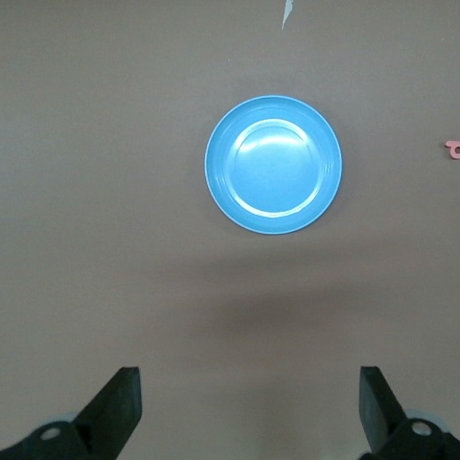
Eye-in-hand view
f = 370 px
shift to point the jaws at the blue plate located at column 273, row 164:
Right 0.7 centimeters and up 13.1 centimeters.
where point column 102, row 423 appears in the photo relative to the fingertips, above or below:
Below.
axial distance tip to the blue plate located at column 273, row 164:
40.0 centimeters.
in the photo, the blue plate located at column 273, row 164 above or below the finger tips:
Above.
